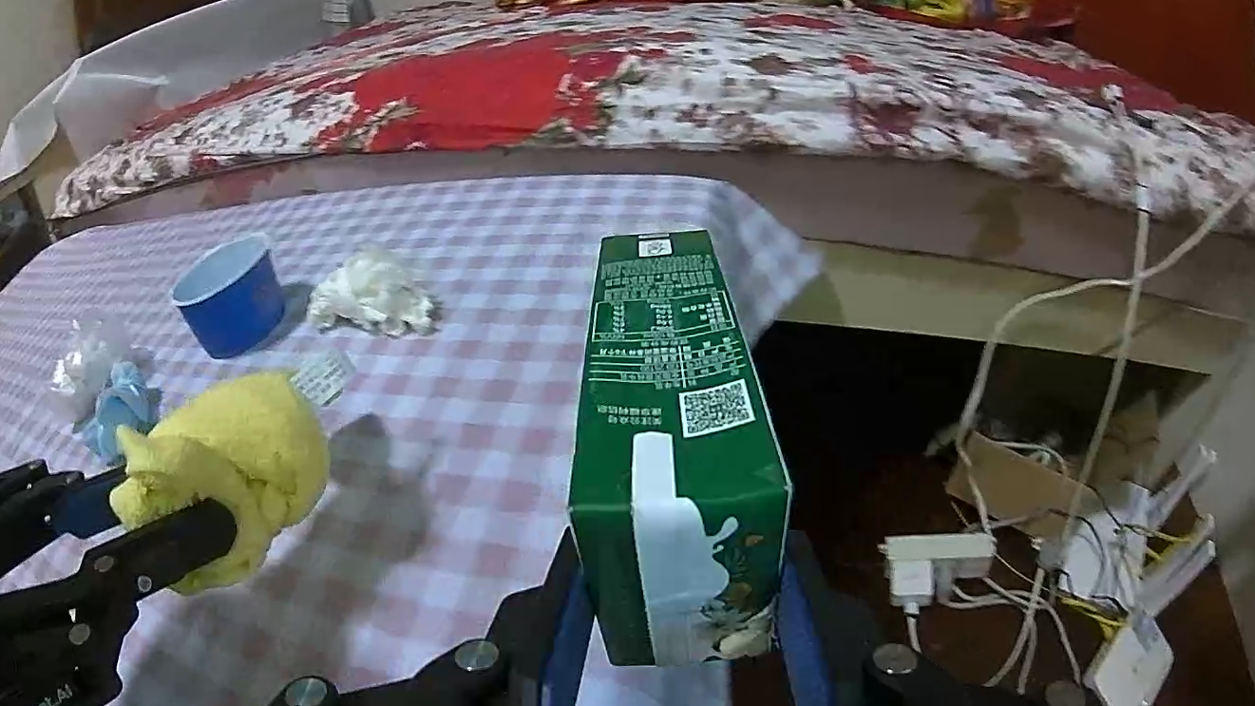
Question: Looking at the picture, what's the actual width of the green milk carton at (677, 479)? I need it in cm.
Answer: 3.7 cm.

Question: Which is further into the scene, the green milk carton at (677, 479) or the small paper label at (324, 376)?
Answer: The small paper label.

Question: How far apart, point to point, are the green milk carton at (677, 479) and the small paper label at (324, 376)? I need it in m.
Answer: 0.265 m.

